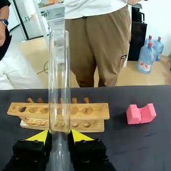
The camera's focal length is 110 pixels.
Query: Distance, pixel x=145, y=66 to the test tube seen at x=58, y=75, in cm? Roughly is fine. Answer in a sentence.
Result: The actual distance between pixel x=145, y=66 and the test tube seen at x=58, y=75 is close to 162 centimetres.
Query: If I'm looking through this camera, how far away is pixel x=145, y=66, in cm? Roughly is fine. Answer in a sentence.
Result: The depth at pixel x=145, y=66 is 140 centimetres.
Query: Please estimate how far pixel x=92, y=126 lies from pixel x=148, y=106. (in cm) Roughly is fine. Answer in a sentence.
Result: The real-world distance between pixel x=92, y=126 and pixel x=148, y=106 is approximately 17 centimetres.
Query: Pixel x=133, y=149 from pixel x=116, y=56, distance, in cm? Roughly is fine. Answer in a sentence.
Result: The distance from pixel x=133, y=149 to pixel x=116, y=56 is 48 centimetres.
Query: what's the real distance pixel x=145, y=130 to pixel x=14, y=19
(in cm) Roughly is fine. Answer in a sentence.
Result: Pixel x=14, y=19 lies at a distance from pixel x=145, y=130 of about 395 centimetres.
